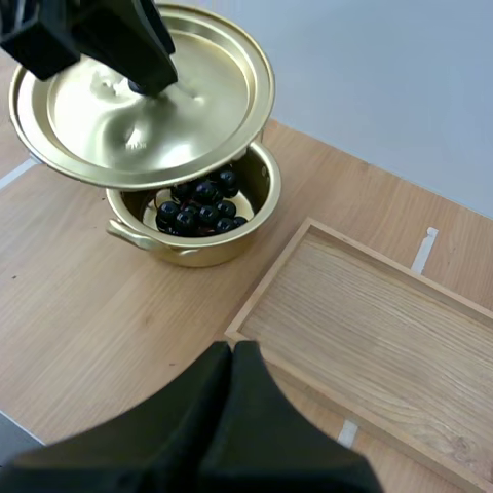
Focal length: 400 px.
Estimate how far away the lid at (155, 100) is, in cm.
26.4
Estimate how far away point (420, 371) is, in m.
0.36
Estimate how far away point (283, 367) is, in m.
0.34
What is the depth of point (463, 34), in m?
0.36
